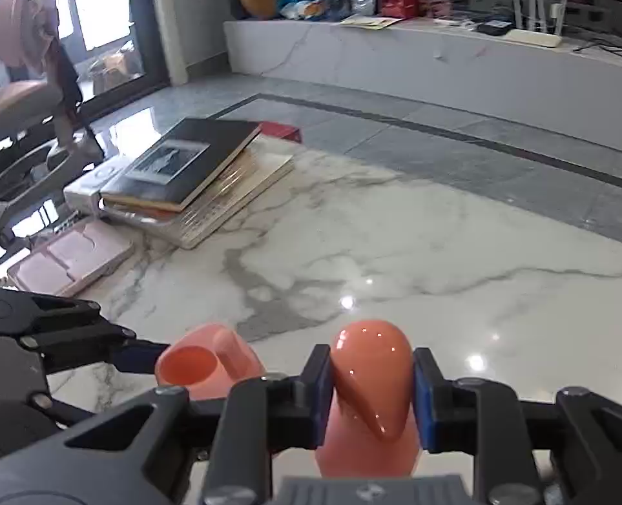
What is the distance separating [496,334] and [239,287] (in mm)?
250

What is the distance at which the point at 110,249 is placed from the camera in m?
0.55

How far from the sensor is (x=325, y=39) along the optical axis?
1.98 metres

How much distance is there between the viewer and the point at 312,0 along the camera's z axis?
6.620 feet

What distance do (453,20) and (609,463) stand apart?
1970 mm

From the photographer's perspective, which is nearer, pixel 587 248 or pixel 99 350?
pixel 99 350

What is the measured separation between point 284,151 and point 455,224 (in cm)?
30.3

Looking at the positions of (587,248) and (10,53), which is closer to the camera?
(587,248)

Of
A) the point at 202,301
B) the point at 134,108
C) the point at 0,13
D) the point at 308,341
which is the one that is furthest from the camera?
the point at 134,108

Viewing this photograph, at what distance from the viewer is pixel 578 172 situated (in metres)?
1.27

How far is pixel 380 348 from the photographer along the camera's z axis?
0.445 ft

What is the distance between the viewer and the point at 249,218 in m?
0.58

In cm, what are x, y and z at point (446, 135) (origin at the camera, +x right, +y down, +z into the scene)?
(45.5, -39.8, 156.8)

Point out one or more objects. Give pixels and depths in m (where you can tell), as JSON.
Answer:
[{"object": "TV console", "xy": [511, 67], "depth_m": 1.468}, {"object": "pink case", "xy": [72, 261], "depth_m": 0.528}, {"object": "container", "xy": [208, 364], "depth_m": 0.200}, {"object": "pink bottle", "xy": [369, 409]}]

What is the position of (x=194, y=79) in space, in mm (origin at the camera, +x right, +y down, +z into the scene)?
(-685, -979, 2598)

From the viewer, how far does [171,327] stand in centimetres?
45.0

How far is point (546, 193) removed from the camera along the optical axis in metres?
1.22

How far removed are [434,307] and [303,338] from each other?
0.12 m
